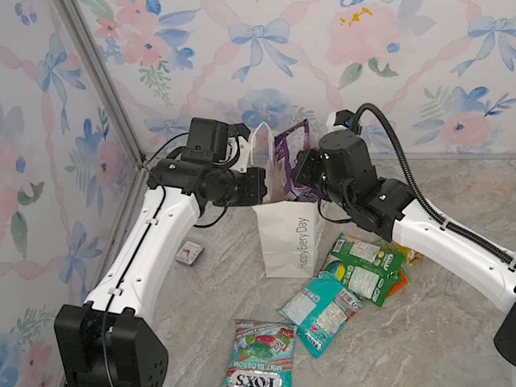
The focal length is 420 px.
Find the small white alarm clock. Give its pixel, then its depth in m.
(191, 252), 0.998 m
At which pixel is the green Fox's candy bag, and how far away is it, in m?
(370, 269), 0.946 m
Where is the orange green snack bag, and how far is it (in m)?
(403, 282), 0.953 m
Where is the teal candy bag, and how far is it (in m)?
(324, 309), 0.895 m
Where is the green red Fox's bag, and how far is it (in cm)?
(261, 367), 83.1 cm
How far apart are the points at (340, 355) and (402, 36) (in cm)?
73.6
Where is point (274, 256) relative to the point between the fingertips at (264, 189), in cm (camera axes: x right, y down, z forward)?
1.2, 14.2, 7.2
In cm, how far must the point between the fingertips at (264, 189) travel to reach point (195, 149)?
22.6
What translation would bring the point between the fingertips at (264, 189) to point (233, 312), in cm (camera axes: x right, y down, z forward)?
-8.2, 27.1, 9.7
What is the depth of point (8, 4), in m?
0.760
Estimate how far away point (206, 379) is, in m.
0.843
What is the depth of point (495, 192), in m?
1.156
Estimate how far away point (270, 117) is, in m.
1.165
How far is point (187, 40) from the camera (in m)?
0.994
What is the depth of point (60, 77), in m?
0.904
